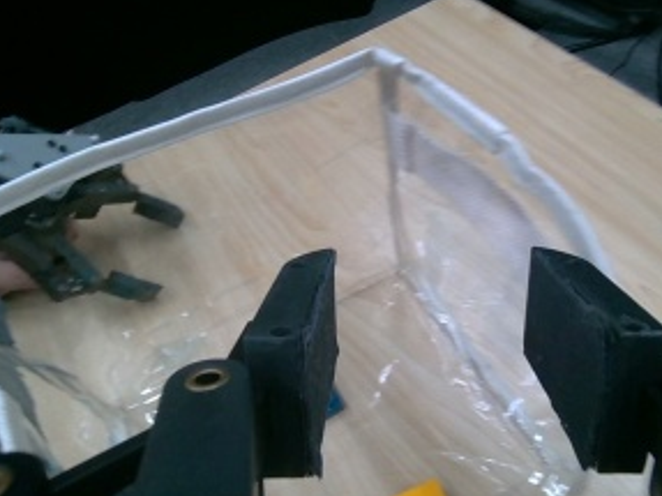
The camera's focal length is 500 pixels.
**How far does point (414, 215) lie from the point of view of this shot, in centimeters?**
43.3 cm

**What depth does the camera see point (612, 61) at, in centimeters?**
145.7 cm

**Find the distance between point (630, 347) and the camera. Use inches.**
2.6 in

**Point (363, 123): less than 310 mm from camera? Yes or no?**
no

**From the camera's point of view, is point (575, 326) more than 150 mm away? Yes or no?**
no

